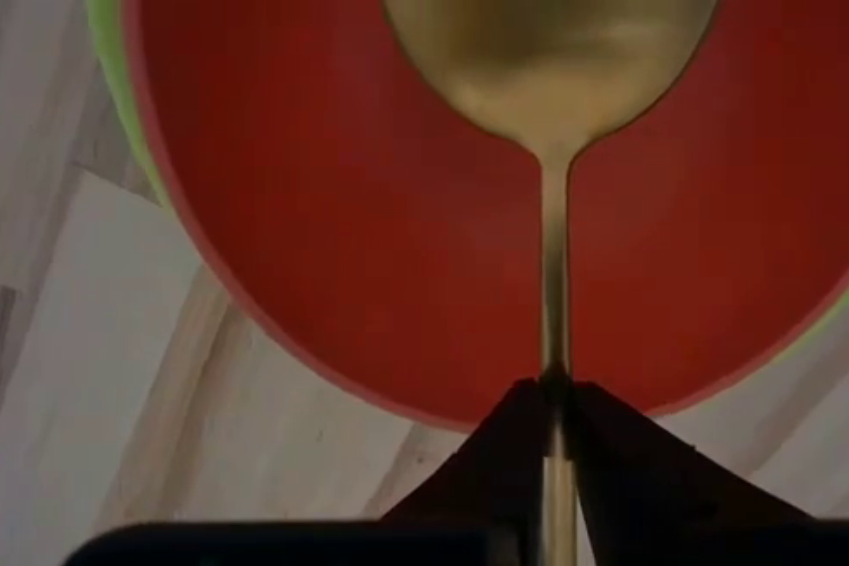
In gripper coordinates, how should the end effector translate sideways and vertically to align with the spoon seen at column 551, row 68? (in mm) left by 2 mm, up by 64 mm
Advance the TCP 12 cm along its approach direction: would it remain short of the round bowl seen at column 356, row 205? no
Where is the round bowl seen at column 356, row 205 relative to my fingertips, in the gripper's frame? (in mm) left by 52 mm, up by 32 mm, forward by 56 mm
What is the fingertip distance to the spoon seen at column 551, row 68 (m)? around 0.069 m
